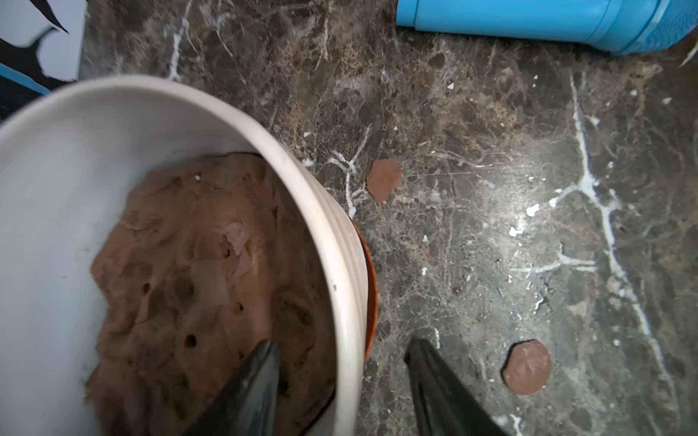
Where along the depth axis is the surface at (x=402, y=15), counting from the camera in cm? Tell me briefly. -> Roughly 24.7 cm from the viewpoint.
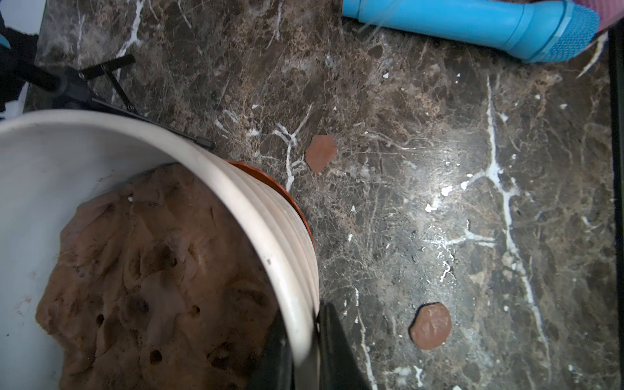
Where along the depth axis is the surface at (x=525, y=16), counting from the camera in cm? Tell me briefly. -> Roughly 20.6 cm from the viewpoint.
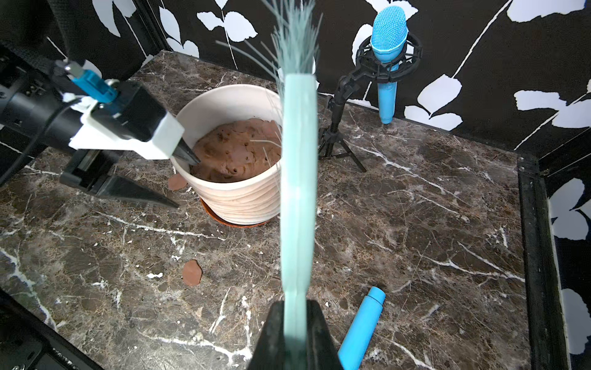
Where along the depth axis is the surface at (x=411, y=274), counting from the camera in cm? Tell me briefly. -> Roughly 38.7 cm from the viewpoint.
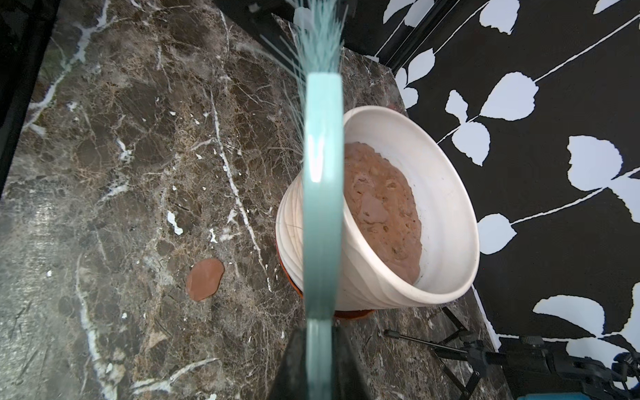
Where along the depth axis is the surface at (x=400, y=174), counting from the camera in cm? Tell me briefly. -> Roughly 33.2 cm from the viewpoint.
